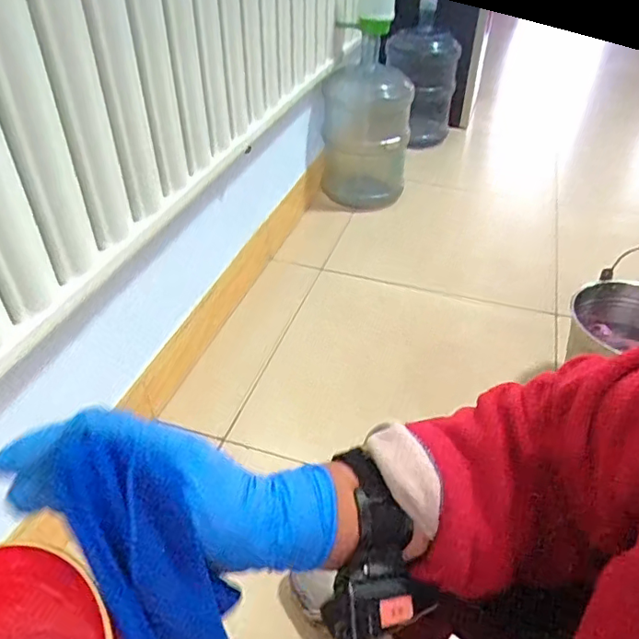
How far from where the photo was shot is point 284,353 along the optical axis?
4.583 ft

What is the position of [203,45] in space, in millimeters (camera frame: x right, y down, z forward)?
(-195, -458, 923)

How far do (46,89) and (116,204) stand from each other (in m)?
0.190

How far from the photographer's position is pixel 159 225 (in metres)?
0.925

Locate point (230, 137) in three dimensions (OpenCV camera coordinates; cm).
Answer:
(-17.2, -35.2, 107.1)

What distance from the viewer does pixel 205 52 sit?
0.935m

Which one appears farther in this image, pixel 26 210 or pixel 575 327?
pixel 575 327

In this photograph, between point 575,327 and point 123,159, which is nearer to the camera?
point 123,159

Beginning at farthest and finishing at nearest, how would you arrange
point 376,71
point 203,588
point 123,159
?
point 376,71 → point 123,159 → point 203,588

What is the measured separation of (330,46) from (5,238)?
121.7 cm

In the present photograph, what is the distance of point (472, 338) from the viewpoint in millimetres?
1242

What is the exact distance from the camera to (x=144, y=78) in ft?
2.588

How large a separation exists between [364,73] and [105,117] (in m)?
1.093

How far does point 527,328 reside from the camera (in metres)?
1.229

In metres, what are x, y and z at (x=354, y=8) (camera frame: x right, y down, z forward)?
(0.097, -0.869, 1.545)

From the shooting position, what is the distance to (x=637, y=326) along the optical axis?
43.36 inches

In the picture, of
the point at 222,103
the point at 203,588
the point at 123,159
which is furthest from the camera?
the point at 222,103

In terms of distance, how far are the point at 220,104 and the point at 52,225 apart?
45.1cm

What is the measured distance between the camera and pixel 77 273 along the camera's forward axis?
2.422 ft

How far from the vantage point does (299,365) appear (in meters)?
1.407

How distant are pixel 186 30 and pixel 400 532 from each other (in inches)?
32.63

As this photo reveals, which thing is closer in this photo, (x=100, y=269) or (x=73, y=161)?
(x=73, y=161)

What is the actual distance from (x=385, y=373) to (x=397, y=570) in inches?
41.18
